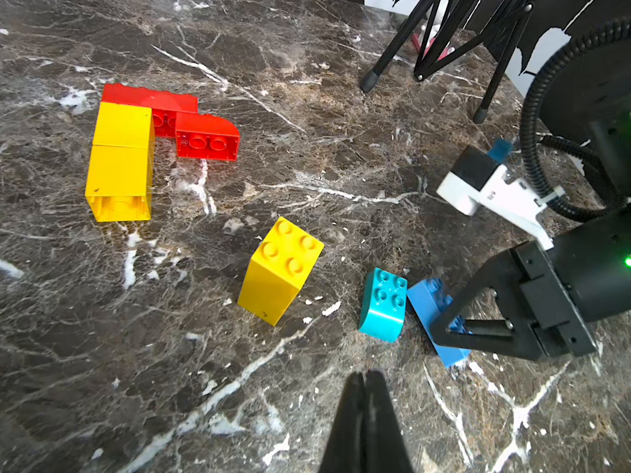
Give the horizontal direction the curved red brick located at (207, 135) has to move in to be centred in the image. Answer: Right
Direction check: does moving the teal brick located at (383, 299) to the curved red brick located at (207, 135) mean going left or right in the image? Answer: Left
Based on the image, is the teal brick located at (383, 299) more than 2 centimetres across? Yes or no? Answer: Yes
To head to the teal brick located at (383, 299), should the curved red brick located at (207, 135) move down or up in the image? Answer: Down
